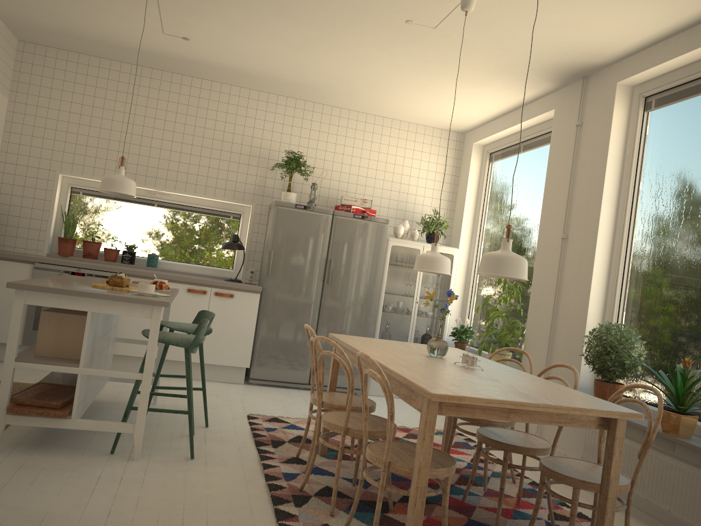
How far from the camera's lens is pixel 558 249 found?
15.3ft

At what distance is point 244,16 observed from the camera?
441cm

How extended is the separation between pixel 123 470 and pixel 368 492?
127 centimetres

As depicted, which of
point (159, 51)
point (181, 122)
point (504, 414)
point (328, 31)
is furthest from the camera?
point (181, 122)

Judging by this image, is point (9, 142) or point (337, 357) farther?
point (9, 142)

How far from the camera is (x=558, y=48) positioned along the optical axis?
4.20 metres

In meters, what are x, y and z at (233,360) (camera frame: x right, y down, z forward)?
(-1.09, 0.94, 5.61)

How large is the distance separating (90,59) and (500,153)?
13.6ft

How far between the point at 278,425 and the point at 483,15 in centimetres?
310

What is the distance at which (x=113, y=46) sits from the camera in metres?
5.48

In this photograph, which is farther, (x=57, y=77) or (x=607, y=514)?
(x=57, y=77)

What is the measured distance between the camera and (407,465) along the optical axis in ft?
7.90

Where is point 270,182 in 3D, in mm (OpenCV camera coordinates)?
(-821, -782, 6250)

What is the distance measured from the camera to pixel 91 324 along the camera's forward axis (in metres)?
3.27

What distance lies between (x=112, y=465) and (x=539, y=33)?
144 inches

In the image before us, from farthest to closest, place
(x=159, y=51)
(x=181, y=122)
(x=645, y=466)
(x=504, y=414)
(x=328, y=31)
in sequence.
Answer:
(x=181, y=122) > (x=159, y=51) > (x=328, y=31) > (x=645, y=466) > (x=504, y=414)

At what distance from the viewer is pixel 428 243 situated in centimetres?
619

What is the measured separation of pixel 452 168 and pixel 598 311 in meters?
2.91

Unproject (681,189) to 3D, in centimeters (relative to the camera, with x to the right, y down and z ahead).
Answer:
(206, -43, 377)

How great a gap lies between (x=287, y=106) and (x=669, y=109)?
364 cm

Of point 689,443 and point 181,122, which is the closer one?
point 689,443

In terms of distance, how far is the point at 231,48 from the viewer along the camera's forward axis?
16.8ft

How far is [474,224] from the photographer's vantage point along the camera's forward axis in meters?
6.52
